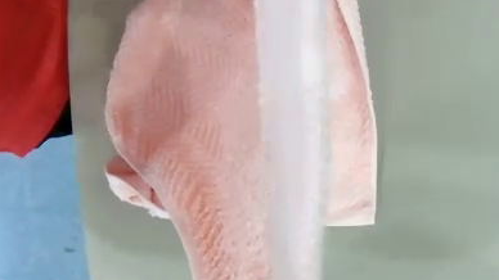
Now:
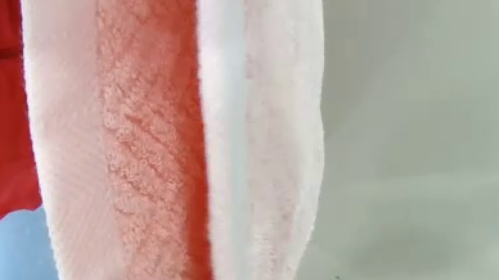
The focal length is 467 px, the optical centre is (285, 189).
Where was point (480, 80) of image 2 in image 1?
[478, 76]
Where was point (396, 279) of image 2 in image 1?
[393, 277]
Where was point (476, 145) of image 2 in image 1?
[474, 142]
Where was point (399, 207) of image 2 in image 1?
[396, 205]
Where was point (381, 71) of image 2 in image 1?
[378, 67]
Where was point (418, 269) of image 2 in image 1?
[415, 267]
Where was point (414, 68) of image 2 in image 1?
[412, 64]
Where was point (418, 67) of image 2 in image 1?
[416, 63]
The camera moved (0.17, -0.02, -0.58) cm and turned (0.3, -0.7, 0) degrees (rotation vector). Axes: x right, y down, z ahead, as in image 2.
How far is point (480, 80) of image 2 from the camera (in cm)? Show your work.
Match in image 1: (478, 76)
Lens distortion: too large to triangulate
Depth ≈ 44.5 cm
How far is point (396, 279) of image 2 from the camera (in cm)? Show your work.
Match in image 1: (393, 277)
Lens distortion: small
Without the rotation = (393, 277) rotated by (-0.3, 0.7, 0) degrees = (399, 280)
Shift in x = 399 − 396 = 3 px, too small to triangulate
Depth ≈ 51.5 cm
